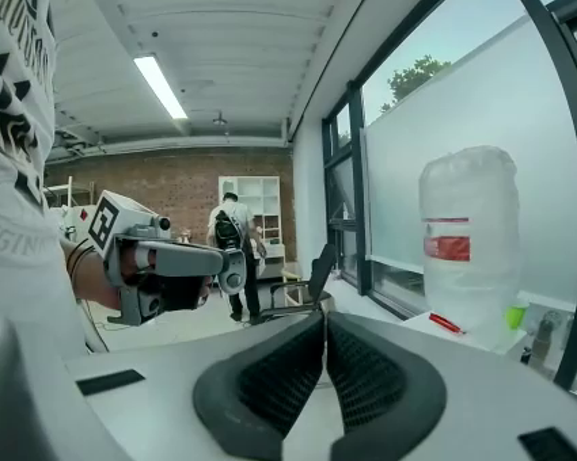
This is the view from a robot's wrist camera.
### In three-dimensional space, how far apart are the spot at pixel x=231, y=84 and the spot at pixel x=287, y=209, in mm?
My estimate is 2116 millimetres.

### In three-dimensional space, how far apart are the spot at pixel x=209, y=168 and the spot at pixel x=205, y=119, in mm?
My estimate is 816 millimetres.

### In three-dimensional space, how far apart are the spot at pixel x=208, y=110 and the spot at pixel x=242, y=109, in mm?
My estimate is 514 millimetres.

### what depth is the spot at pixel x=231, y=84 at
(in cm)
Depth: 218 centimetres.

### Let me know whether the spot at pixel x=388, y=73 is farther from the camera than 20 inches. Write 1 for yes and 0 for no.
1

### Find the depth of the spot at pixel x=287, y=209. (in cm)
358 centimetres or so.

